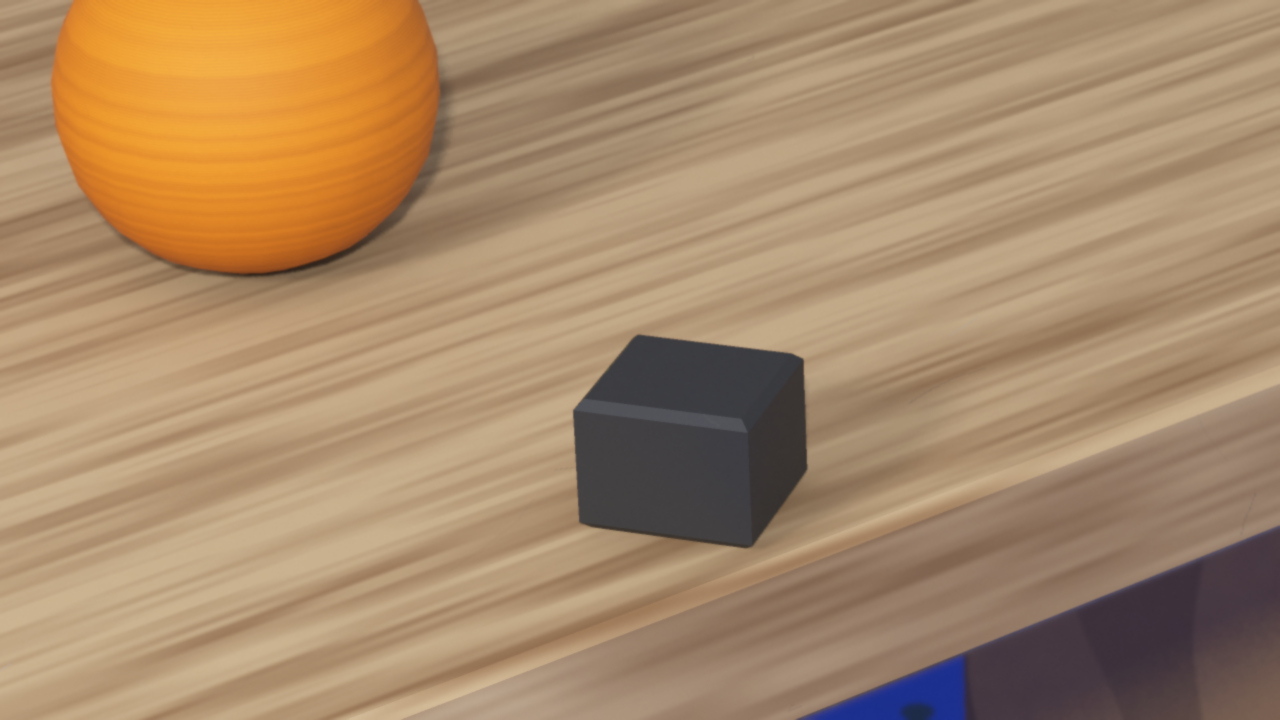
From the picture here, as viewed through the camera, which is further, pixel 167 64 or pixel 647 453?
pixel 167 64

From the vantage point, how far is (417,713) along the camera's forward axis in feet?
2.356

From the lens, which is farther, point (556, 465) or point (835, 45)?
point (835, 45)

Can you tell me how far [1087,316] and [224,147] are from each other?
145 mm

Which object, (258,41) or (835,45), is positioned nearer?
(258,41)

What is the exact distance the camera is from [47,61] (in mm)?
940

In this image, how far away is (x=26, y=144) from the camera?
90.5 cm

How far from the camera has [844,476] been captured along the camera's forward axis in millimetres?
774

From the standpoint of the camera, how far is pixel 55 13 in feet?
3.155

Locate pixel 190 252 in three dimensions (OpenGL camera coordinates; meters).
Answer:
(-0.075, 0.018, -0.832)

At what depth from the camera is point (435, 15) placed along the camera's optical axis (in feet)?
3.124

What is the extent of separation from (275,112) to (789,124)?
120 millimetres

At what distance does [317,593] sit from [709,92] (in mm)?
195

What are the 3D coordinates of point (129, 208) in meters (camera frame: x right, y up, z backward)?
(-0.085, 0.025, -0.829)

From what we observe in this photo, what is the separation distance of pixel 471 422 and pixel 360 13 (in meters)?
0.075

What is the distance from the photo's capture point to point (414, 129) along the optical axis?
0.833m

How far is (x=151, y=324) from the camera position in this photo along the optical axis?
83.4 centimetres
